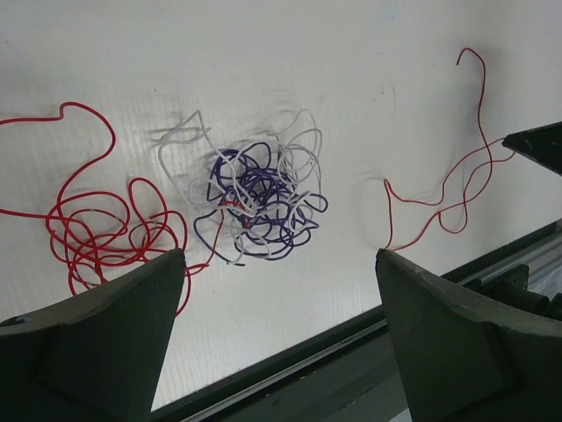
Prompt: For this image, is pixel (x=133, y=25) less than 30 centimeters away from the camera? (Y/N)
Response: Y.

Prompt: What depth does the camera see pixel (x=522, y=171) at? Tell me briefly.
Response: The distance from the camera to pixel (x=522, y=171) is 52.6 centimeters.

Prompt: How much larger is the depth of pixel (x=349, y=289) than that of pixel (x=448, y=351)? Tell me briefly.
Response: Relative to the camera, pixel (x=349, y=289) is deeper than pixel (x=448, y=351) by 27.8 centimeters.

Prompt: depth from camera for pixel (x=124, y=131)
Tell me briefly.
Response: From the lens, pixel (x=124, y=131) is about 22.1 centimeters away.

Prompt: How much deeper does pixel (x=198, y=36) sit in the image than pixel (x=443, y=363)? Tell me briefly.
Response: Taking pixel (x=443, y=363) as the reference, pixel (x=198, y=36) is farther away by 14.8 centimeters.

Prompt: Straight-line distance, pixel (x=198, y=36) to pixel (x=349, y=289)? Tell me briefly.
Response: The distance of pixel (x=198, y=36) from pixel (x=349, y=289) is about 27.0 centimeters.

